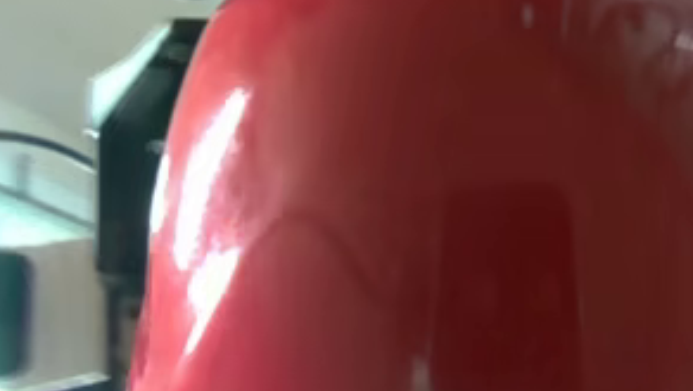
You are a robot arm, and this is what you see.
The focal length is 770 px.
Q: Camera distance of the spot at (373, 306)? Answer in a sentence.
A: The spot at (373, 306) sits about 6.2 centimetres away.
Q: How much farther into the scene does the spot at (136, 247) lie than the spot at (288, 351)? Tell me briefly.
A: By about 21.0 centimetres.
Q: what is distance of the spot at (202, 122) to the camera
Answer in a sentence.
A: Its depth is about 7.6 centimetres.
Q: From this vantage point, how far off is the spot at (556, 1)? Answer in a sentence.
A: Its depth is about 6.6 centimetres.
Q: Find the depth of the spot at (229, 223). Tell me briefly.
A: About 6.9 centimetres.
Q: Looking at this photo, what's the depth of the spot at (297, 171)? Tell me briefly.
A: Around 6.7 centimetres.
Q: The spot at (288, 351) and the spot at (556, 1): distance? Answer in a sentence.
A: They're about 3.8 centimetres apart.
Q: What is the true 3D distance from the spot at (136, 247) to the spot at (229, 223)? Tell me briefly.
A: ~21.3 centimetres
